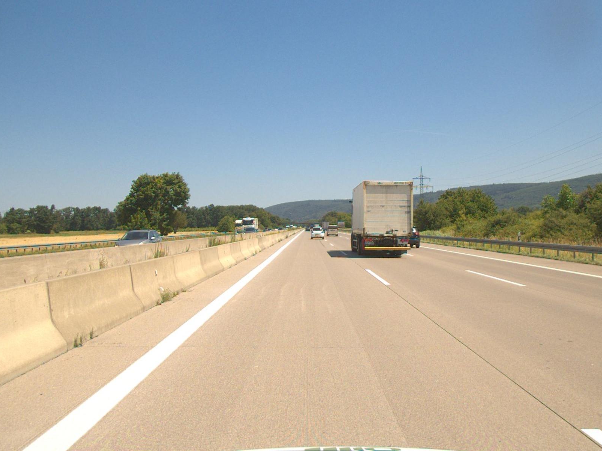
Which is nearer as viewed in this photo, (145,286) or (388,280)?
(145,286)

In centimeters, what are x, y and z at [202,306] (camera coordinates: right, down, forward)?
(-189, 149, 1178)

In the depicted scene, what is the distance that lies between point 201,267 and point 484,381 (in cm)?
1250

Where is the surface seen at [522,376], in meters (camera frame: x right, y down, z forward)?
(2.30, 1.50, 6.25)

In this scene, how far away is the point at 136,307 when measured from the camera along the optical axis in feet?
35.0

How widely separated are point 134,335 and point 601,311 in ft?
27.4

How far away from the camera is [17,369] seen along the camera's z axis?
621 cm

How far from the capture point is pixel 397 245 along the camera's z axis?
31.2 m

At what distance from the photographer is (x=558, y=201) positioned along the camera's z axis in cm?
5445

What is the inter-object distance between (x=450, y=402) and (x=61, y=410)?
11.0 feet

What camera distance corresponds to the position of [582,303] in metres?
12.5

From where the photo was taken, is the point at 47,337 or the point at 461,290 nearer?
the point at 47,337

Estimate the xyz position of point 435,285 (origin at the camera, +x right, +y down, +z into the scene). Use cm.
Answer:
(363, 153, 1629)

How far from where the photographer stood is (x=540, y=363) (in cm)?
689

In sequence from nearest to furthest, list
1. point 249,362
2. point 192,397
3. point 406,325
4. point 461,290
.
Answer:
point 192,397, point 249,362, point 406,325, point 461,290

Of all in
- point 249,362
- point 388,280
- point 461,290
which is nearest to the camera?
point 249,362

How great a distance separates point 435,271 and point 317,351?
562 inches

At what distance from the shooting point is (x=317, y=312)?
11.0 meters

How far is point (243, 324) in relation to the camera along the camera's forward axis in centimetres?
956

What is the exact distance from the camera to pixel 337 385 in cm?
600

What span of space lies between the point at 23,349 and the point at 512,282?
14078 millimetres

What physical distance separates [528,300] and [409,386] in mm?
8195

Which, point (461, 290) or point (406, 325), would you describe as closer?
point (406, 325)
